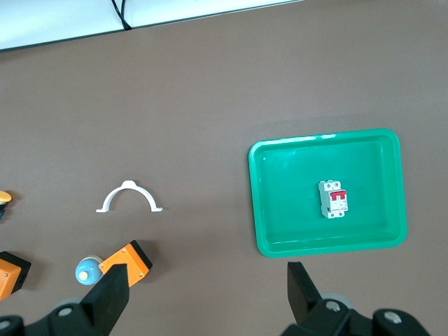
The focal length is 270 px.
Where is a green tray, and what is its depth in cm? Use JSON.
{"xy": [288, 167], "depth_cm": 62.6}
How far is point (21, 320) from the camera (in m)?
0.10
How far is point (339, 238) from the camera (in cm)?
61.9
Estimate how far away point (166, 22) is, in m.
0.63
